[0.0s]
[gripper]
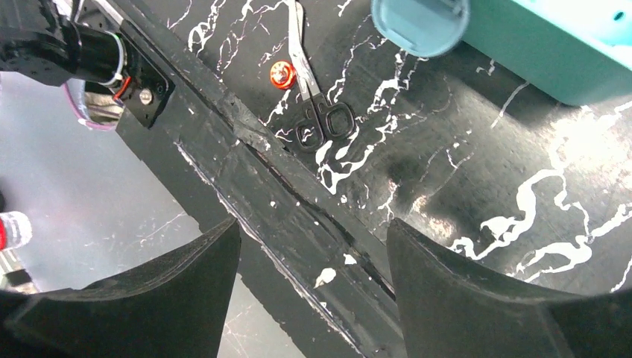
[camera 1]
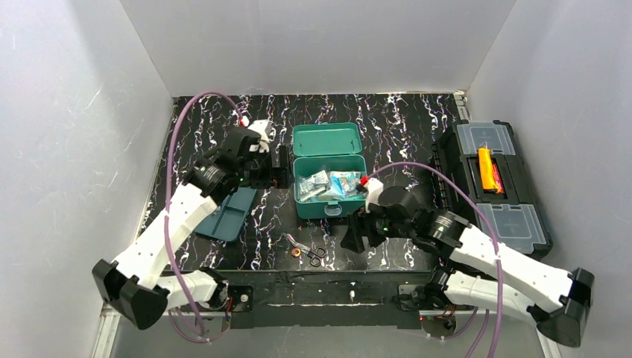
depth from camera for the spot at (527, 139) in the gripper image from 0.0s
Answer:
9.1 inches.
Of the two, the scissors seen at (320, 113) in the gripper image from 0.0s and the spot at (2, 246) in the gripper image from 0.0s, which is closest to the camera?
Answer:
The closer one is the scissors seen at (320, 113) in the gripper image from 0.0s.
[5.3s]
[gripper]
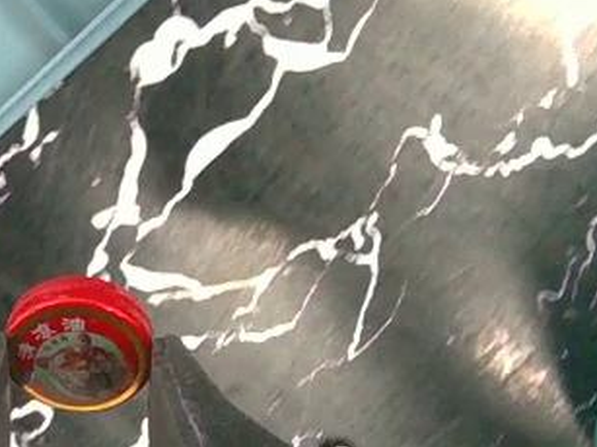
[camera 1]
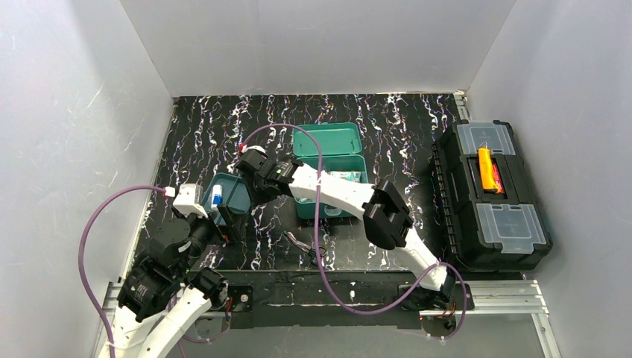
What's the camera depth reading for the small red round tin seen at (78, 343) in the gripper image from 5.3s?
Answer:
Approximately 5.3 inches.
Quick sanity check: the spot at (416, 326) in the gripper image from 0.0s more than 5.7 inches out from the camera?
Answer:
Nope.
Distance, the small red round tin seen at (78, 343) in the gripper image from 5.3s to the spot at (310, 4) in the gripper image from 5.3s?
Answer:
I get 4.6 inches.
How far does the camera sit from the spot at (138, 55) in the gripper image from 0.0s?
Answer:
Close to 15.7 inches.
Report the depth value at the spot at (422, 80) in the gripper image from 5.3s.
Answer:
The depth is 8.8 inches.
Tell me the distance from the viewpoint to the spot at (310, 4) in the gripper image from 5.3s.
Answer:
8.6 inches.
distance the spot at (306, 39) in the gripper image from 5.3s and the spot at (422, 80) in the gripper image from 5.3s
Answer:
About 1.2 inches apart.
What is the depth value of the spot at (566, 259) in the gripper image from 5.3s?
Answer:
Approximately 9.3 inches.
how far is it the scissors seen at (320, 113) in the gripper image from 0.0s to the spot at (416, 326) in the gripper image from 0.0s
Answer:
roughly 8.9 inches
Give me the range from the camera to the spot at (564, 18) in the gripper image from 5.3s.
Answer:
Maybe 8.6 inches.
